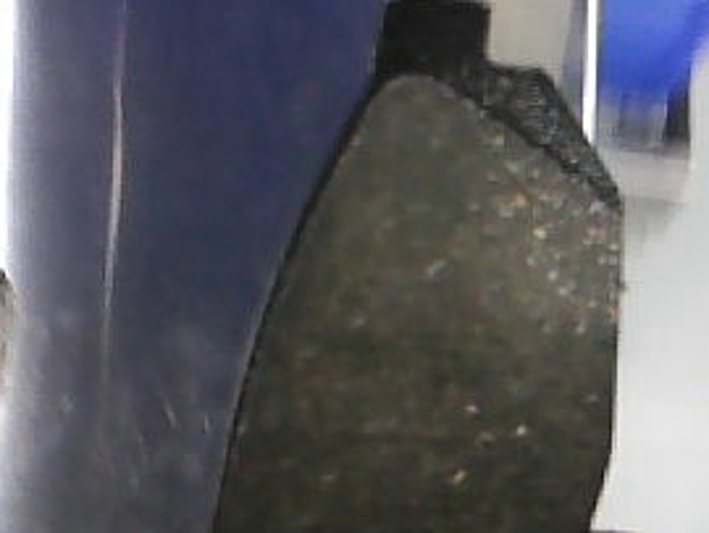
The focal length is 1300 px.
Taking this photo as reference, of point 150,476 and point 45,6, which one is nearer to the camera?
point 150,476

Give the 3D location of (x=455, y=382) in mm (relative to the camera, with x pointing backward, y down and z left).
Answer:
(-113, 10, -9)

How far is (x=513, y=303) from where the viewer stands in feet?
0.374

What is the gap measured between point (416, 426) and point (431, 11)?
4.1 centimetres

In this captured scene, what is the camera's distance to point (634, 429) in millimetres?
1221

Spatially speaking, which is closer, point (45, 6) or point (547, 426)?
point (547, 426)

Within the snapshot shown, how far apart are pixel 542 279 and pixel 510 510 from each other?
2.1 cm

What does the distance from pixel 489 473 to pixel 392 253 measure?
2.2 cm

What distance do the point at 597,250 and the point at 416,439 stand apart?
24mm

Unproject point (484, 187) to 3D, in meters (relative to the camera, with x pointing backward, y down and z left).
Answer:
(-0.115, -0.007, -0.012)

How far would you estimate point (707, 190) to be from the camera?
1.328 m

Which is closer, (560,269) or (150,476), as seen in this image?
(560,269)

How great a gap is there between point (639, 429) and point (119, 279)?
3.179ft

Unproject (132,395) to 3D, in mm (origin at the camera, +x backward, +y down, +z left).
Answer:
(-306, 31, 52)

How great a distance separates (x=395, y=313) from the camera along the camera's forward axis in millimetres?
113

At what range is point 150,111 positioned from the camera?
13.53 inches

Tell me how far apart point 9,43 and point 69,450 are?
118 mm

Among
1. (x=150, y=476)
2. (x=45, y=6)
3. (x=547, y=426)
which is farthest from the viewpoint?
(x=45, y=6)

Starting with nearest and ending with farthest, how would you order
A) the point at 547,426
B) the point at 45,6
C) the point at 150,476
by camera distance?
the point at 547,426
the point at 150,476
the point at 45,6

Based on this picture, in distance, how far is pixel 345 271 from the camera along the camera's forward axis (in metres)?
0.113

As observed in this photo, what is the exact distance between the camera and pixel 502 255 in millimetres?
114

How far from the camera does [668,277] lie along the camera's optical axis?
4.223ft

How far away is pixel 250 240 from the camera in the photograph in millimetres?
326
